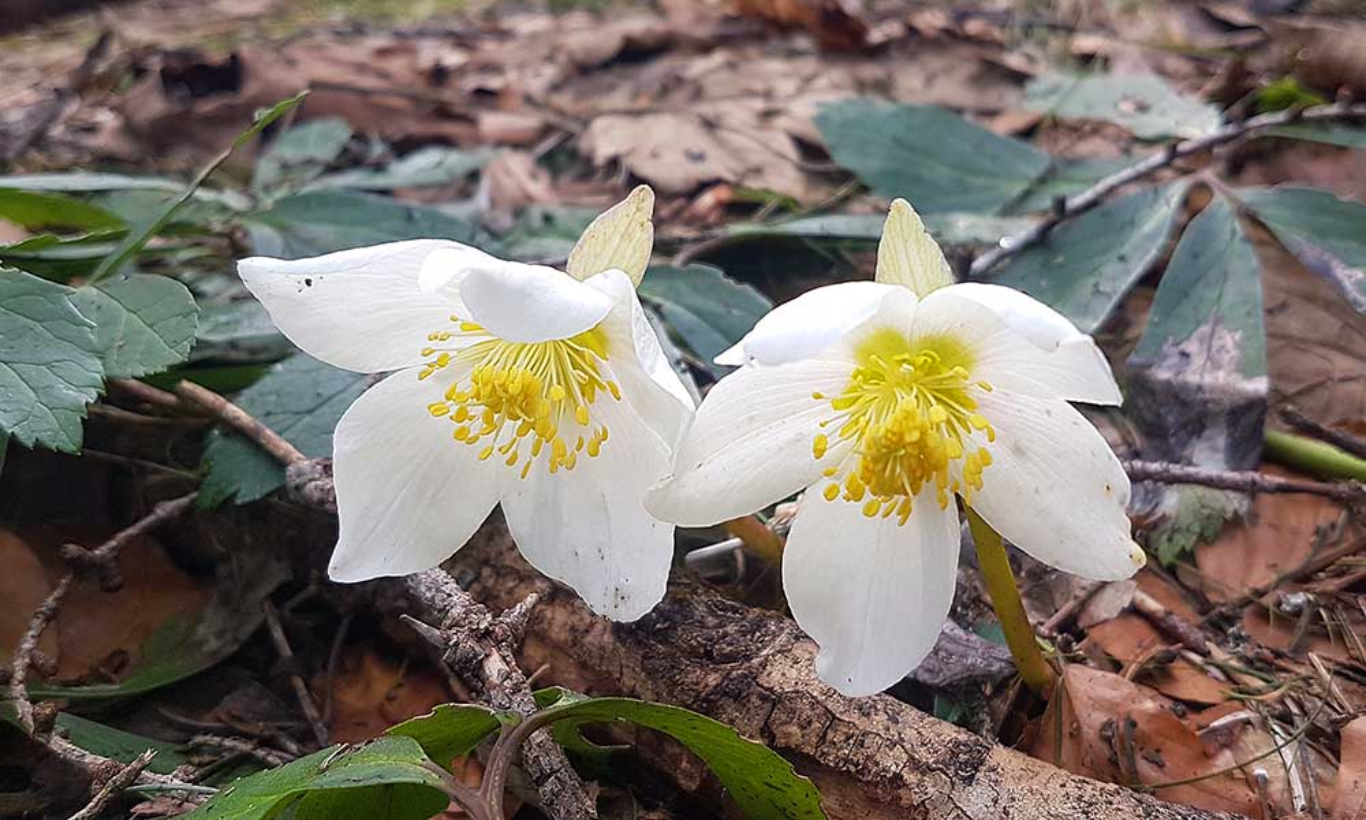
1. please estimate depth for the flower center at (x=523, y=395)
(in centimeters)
18.1
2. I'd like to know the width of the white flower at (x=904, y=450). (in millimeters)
61
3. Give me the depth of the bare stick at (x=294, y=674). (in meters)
0.203
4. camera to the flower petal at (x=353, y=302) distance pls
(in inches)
7.1
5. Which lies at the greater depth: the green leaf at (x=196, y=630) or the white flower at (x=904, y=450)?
green leaf
